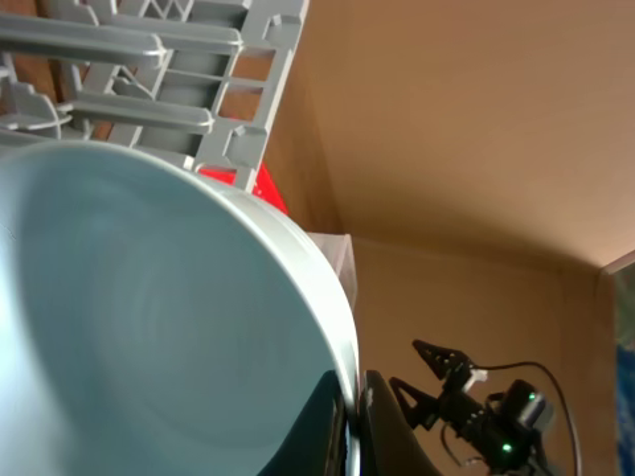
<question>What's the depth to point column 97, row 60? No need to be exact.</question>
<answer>19 centimeters</answer>
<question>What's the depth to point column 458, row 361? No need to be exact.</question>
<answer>64 centimeters</answer>
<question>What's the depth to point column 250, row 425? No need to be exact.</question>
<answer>13 centimeters</answer>
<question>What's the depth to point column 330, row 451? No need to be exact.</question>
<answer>6 centimeters</answer>
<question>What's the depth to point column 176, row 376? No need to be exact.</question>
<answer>13 centimeters</answer>
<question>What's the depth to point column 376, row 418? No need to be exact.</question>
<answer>7 centimeters</answer>
